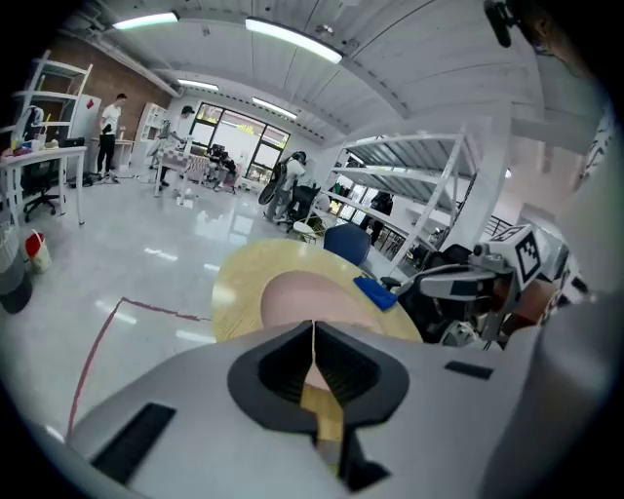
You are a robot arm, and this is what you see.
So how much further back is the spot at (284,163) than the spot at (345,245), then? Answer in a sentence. The camera's distance to the spot at (284,163) is greater than its distance to the spot at (345,245) by 3.9 feet.
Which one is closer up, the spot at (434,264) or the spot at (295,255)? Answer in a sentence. Measured from the camera, the closer of the spot at (434,264) and the spot at (295,255) is the spot at (295,255).
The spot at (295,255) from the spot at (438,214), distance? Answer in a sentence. The 3D distance between the spot at (295,255) and the spot at (438,214) comes to 27.0 feet.
